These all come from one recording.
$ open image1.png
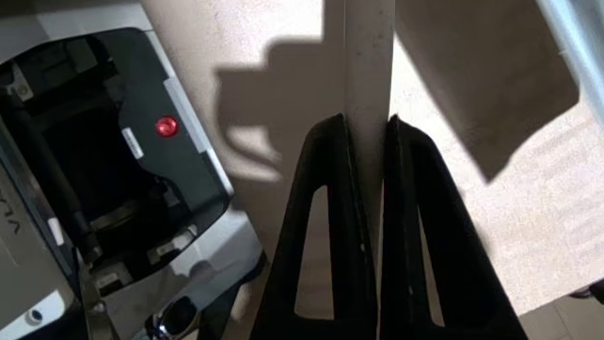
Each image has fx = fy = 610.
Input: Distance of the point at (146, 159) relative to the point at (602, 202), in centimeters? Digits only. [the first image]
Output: 62.6
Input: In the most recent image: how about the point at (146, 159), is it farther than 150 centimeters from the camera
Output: Nope.
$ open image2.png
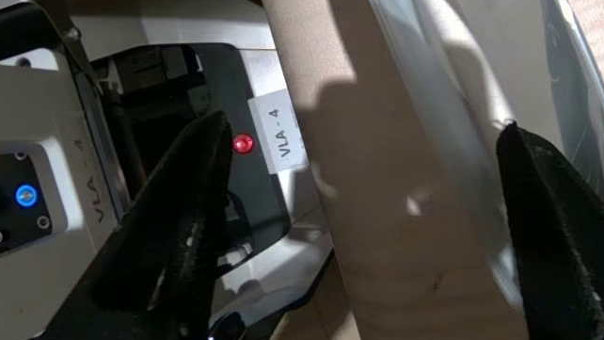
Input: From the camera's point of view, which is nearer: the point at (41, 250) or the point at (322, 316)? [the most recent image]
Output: point at (41, 250)
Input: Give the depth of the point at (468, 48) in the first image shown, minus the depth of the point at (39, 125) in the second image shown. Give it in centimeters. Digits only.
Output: -12.2
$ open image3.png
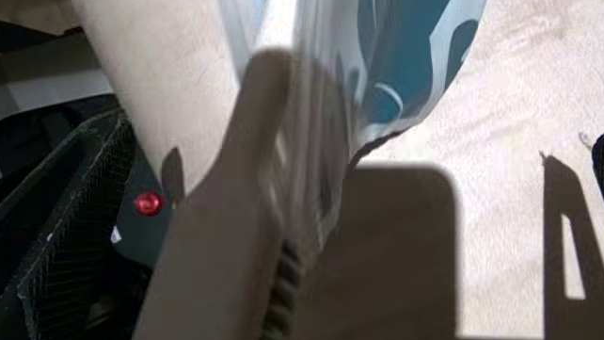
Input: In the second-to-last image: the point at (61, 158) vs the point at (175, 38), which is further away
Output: point at (175, 38)
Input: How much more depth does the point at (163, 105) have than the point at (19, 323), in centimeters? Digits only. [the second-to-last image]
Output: 57.0
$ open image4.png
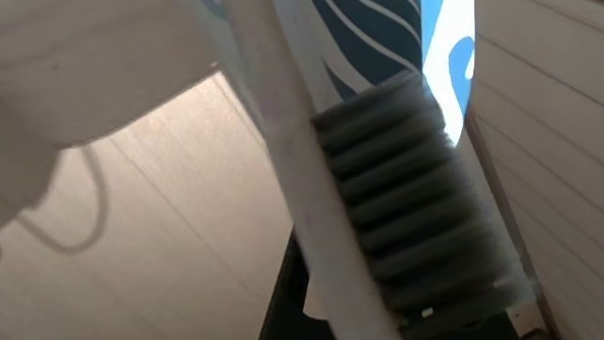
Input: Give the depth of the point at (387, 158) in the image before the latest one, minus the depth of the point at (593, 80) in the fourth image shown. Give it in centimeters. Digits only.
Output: -52.2
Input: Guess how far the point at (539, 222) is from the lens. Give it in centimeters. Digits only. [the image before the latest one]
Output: 15.8
